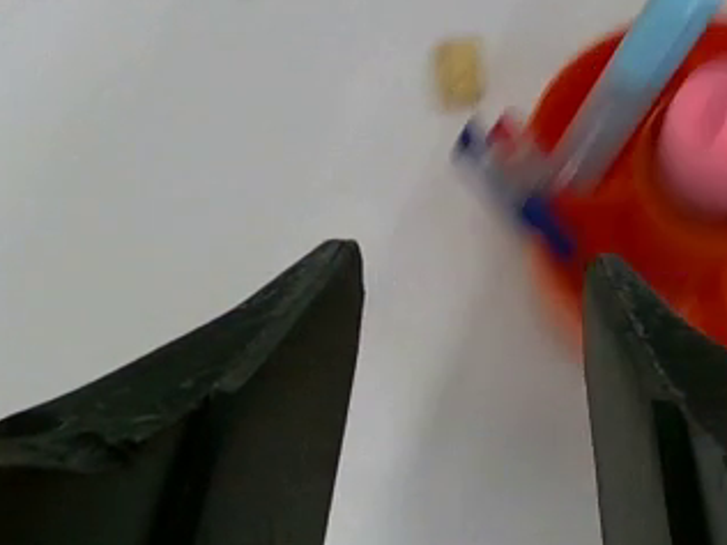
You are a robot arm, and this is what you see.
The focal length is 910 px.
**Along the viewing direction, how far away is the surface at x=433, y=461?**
0.404 metres

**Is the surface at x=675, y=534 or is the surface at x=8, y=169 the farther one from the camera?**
the surface at x=8, y=169

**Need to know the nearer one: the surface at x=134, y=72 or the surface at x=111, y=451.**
the surface at x=111, y=451

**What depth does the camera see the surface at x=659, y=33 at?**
0.308 metres

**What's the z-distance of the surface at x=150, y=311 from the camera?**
0.444 metres

